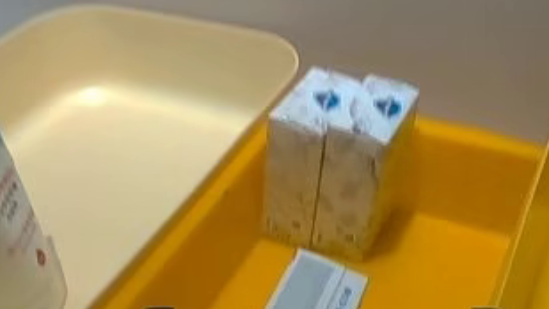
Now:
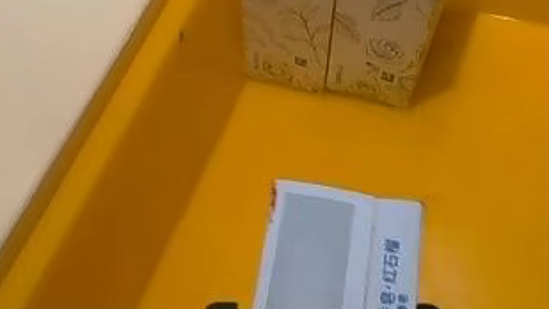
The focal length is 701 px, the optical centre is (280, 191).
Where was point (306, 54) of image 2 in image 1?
[300, 219]
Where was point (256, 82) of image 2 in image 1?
[267, 239]
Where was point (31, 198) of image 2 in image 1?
[132, 261]
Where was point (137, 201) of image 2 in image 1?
[185, 285]
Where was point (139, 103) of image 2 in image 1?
[197, 224]
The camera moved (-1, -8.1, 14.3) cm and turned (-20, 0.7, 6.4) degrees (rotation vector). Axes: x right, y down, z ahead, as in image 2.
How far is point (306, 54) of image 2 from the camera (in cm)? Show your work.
In image 1: (300, 219)
Lens distortion: small
Corrected for the turn = (300, 219) rotated by (20, -0.7, -6.4) degrees = (281, -34)
Disparity in y = -34 - 54 = -88 px
Pixels from centre = -34 - 191 = -225 px
Depth = (focal length * move down - pixels from centre * move ahead) / disparity = (701 * (-8.1) - (-225) * 14.3) / (-88) = (-5678.1 - (-3217.5)) / (-88) = -2460.6 / (-88) = 28.0 cm
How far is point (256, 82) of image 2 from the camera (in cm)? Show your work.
In image 1: (267, 239)
Lens distortion: small
Corrected for the turn = (267, 239) rotated by (20, -0.7, -6.4) degrees = (249, -9)
Disparity in y = -9 - 82 = -91 px
Pixels from centre = -9 - 191 = -200 px
Depth = (focal length * move down - pixels from centre * move ahead) / disparity = (701 * (-8.1) - (-200) * 14.3) / (-91) = (-5678.1 - (-2860)) / (-91) = -2818.1 / (-91) = 31.0 cm
